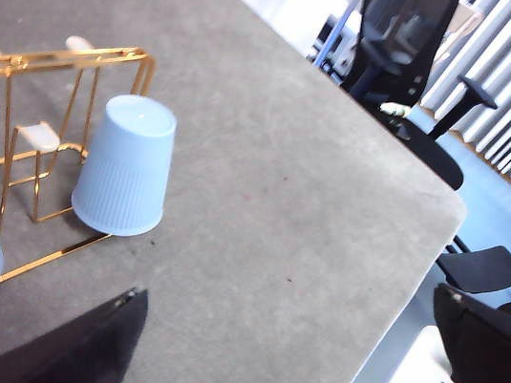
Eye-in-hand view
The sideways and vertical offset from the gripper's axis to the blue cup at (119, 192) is 145 millimeters to the left and 42 millimeters down.
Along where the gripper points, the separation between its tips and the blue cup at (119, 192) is 248 millimeters.
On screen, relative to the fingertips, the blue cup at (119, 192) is higher.
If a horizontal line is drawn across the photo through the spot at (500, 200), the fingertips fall below it.
